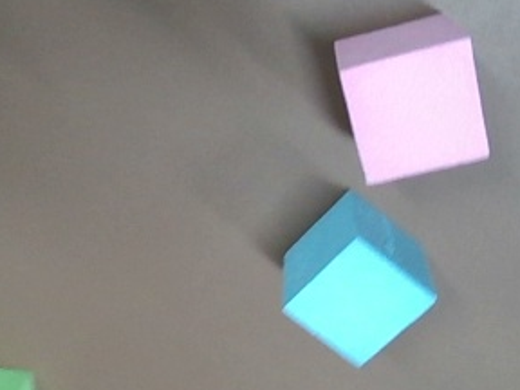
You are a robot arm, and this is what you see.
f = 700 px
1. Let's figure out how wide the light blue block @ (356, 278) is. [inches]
Side to side, the width of the light blue block @ (356, 278) is about 3.1 inches.
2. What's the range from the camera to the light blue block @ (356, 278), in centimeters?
Seen from the camera, the light blue block @ (356, 278) lies at a depth of 37.0 centimeters.
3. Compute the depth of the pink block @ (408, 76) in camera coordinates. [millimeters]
The range from the camera to the pink block @ (408, 76) is 319 millimeters.
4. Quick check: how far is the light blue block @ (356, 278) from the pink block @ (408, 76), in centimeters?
Going straight from the light blue block @ (356, 278) to the pink block @ (408, 76) covers 11.3 centimeters.
